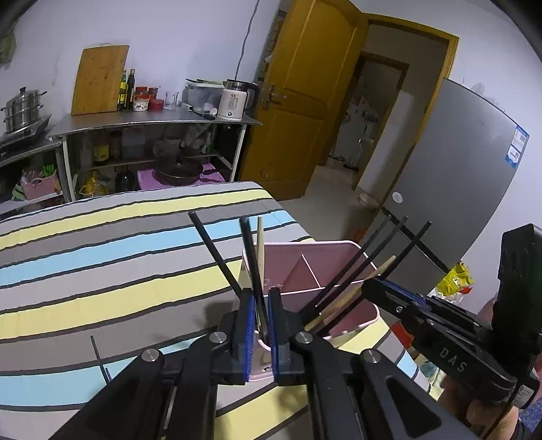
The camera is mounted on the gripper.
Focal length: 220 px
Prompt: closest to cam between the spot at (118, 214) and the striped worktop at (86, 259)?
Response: The striped worktop at (86, 259).

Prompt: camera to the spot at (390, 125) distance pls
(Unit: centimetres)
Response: Estimated at 231.3 centimetres.

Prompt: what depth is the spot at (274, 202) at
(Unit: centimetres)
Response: About 55.8 centimetres.

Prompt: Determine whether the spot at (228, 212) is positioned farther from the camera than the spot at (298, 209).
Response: no

